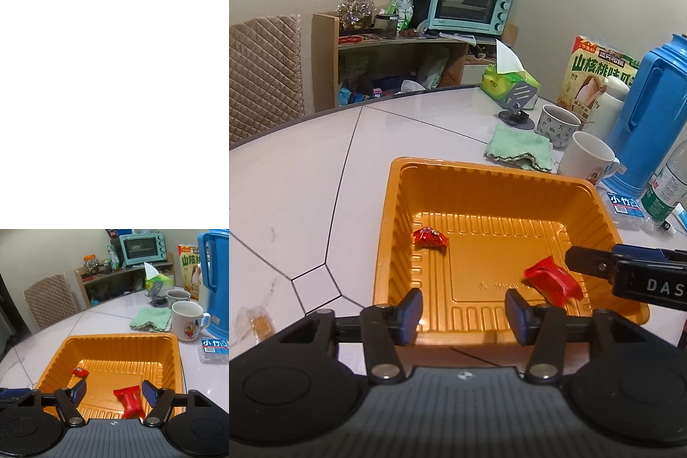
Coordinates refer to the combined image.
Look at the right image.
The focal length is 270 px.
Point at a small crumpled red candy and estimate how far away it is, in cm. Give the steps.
Location: (430, 238)
Opposite edges: (412, 236), (448, 243)
Apparent size = √((448 − 412)² + (243 − 236)²) = 37 px
True size ≈ 4.2 cm
Depth = focal length × true size / apparent size = 270 × 4.2 / 37 = 30.6 cm
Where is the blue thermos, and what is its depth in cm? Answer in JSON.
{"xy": [656, 115], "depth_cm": 35.4}
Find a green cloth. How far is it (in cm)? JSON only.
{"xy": [521, 148], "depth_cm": 44.8}
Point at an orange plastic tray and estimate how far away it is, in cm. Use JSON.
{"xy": [400, 202], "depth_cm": 27.0}
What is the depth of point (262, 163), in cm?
34.1
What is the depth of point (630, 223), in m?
0.407
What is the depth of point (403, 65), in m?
1.225
